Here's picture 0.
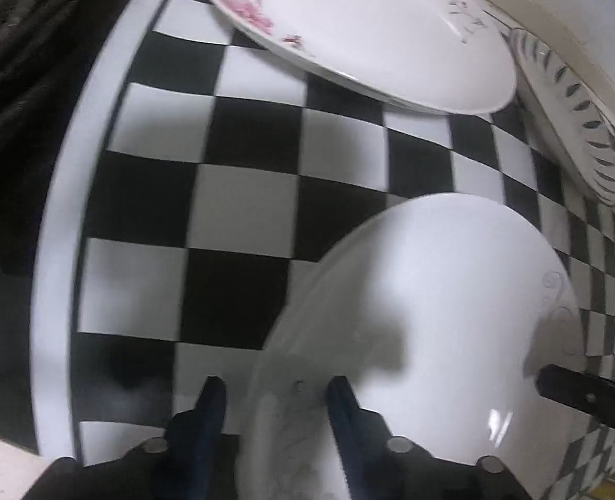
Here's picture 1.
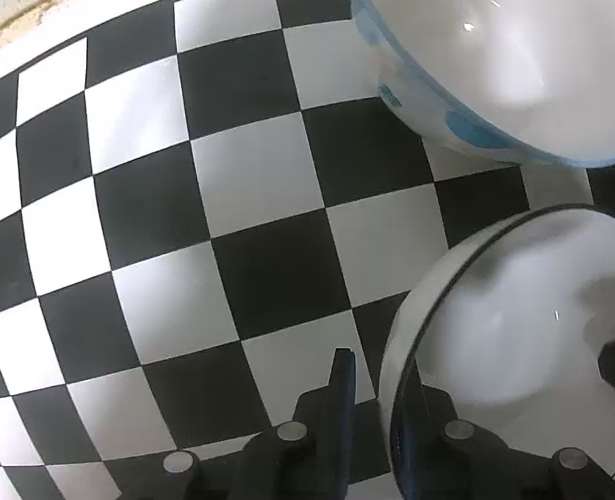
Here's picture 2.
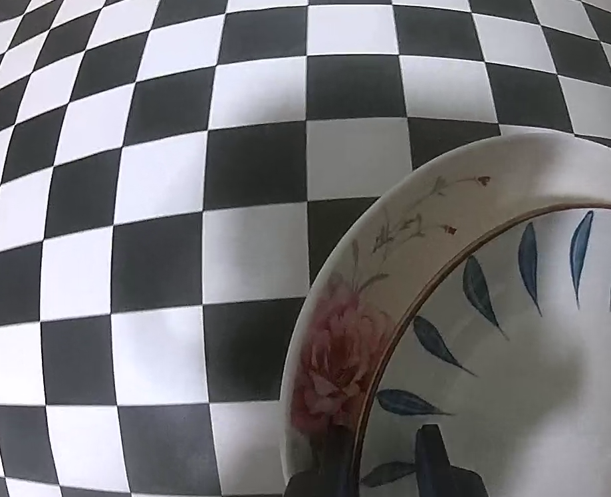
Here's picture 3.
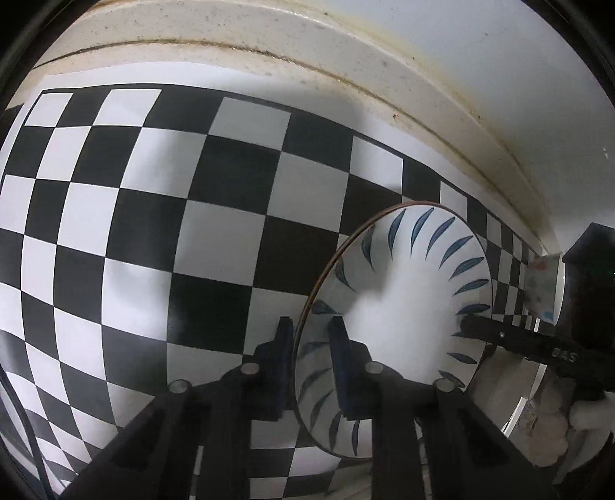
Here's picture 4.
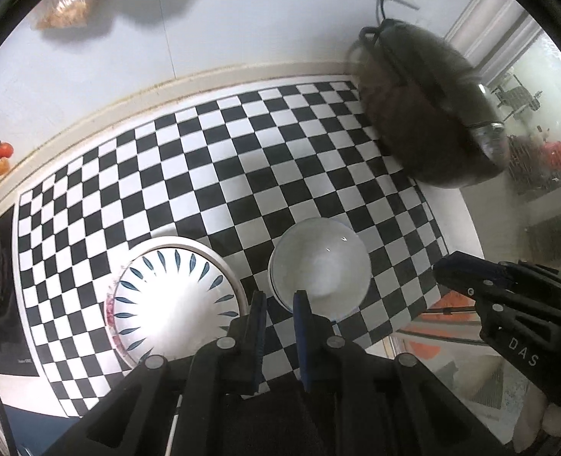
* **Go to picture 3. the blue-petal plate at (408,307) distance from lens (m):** 0.150
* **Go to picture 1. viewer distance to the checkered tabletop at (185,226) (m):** 0.134
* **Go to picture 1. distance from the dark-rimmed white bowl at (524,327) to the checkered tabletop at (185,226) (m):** 0.142
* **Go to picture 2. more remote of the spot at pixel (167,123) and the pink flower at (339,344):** spot at pixel (167,123)
